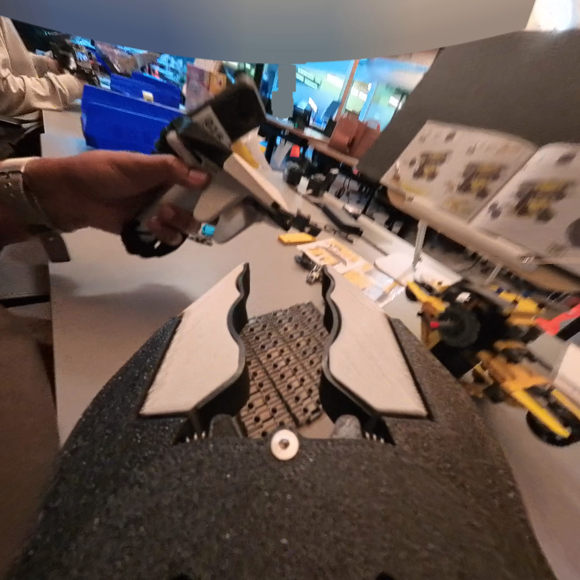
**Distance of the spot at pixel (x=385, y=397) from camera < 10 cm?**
yes

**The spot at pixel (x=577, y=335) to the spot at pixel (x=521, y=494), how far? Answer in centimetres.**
198.0 cm

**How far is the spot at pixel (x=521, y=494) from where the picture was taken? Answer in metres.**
0.216 m

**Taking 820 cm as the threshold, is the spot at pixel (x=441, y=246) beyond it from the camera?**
no

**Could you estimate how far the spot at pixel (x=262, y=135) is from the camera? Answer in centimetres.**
320.3 cm

